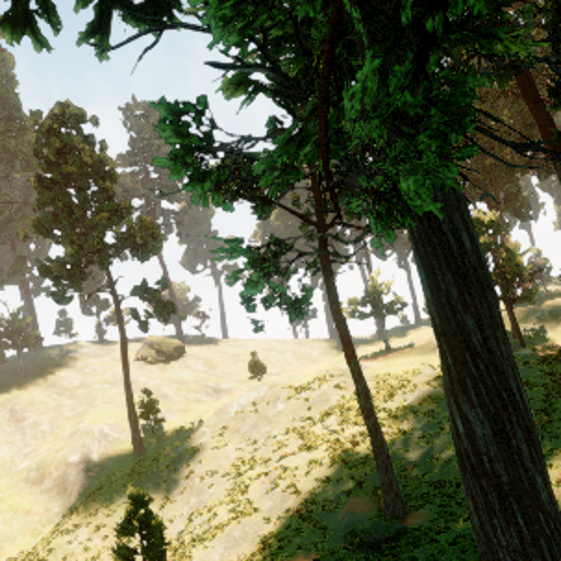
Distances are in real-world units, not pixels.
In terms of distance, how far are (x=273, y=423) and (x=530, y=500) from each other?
26.3 meters

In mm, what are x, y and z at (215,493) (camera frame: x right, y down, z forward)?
(-3565, 11894, 31309)

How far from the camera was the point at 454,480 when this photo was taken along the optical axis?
2213 cm

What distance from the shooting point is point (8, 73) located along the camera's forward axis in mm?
72830

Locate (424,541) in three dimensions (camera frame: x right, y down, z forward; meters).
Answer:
(4.66, 8.46, 17.92)

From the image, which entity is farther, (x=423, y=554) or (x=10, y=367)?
(x=10, y=367)

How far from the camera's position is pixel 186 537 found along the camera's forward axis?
28204 mm

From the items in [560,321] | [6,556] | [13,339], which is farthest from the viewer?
[13,339]

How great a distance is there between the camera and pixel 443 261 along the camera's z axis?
12.1 meters

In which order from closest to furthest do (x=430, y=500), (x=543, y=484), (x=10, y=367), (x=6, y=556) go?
(x=543, y=484) < (x=430, y=500) < (x=6, y=556) < (x=10, y=367)

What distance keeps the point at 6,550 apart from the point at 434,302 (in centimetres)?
3374

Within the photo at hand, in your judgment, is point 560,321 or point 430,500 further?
point 560,321

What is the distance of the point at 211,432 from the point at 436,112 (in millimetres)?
33297

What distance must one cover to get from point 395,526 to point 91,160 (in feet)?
100

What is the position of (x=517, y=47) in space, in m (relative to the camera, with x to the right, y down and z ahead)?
(4.34, -4.12, 11.53)

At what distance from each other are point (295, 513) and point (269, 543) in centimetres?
175

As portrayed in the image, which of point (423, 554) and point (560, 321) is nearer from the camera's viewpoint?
point (423, 554)

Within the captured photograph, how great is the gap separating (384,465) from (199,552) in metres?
9.44

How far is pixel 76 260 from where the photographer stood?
130 ft

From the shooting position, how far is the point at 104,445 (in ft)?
139

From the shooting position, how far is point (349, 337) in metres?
22.7

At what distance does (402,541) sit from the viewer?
716 inches

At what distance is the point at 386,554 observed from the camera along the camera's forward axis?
17.6 meters
